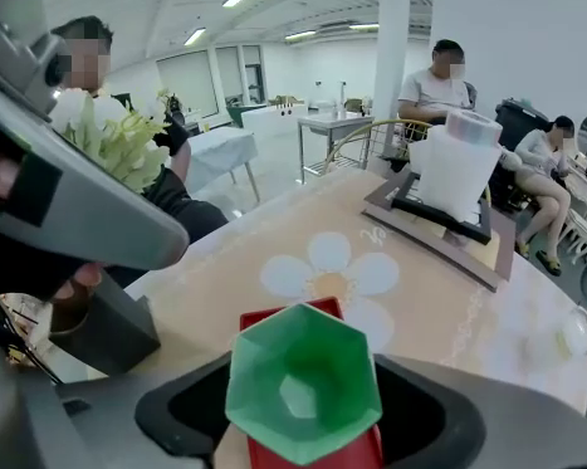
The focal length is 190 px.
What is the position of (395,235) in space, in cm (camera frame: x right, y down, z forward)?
(15.2, -0.1, 26.1)

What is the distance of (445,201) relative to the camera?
216 mm

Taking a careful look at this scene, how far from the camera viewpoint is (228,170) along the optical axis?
1629mm

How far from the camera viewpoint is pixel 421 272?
209 millimetres

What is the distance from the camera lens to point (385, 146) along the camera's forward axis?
1.993 m

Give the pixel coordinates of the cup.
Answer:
(304, 387)

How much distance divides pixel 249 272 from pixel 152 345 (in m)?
0.147

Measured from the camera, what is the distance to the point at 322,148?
2826mm

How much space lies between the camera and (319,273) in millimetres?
228

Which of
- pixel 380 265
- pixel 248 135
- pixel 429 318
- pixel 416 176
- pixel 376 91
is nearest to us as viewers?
pixel 429 318

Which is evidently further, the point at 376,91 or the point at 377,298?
the point at 376,91

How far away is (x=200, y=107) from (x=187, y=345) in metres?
5.572

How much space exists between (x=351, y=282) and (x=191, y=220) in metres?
0.468

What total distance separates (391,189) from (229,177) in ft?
8.470

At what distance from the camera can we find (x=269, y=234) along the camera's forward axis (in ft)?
0.953

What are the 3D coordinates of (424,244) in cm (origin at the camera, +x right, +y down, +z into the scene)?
(19.1, 1.1, 24.1)

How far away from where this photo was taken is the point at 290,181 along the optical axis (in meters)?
2.339

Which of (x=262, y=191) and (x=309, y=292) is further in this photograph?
(x=262, y=191)
